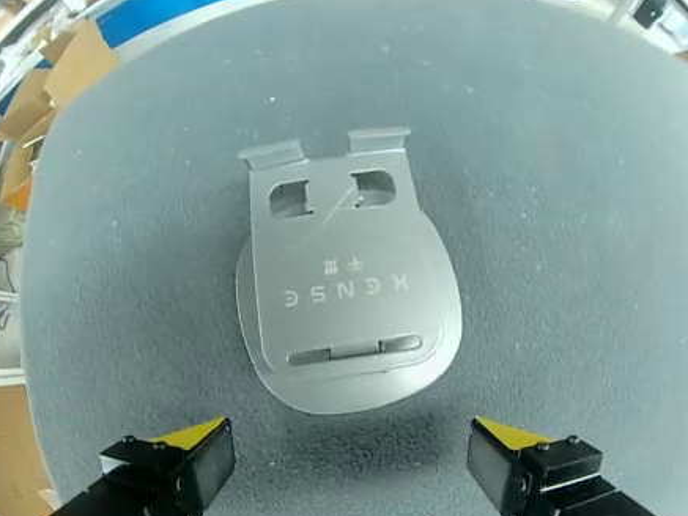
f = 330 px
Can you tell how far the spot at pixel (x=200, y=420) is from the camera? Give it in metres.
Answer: 0.117
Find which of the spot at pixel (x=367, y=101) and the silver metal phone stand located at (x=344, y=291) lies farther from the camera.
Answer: spot at pixel (x=367, y=101)
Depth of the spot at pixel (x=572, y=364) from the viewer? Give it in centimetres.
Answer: 11.7
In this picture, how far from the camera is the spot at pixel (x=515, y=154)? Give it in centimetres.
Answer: 14.3
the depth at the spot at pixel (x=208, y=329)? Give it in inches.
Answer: 5.0
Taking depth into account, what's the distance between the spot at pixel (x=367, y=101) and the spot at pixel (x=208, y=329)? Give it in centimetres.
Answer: 12.9
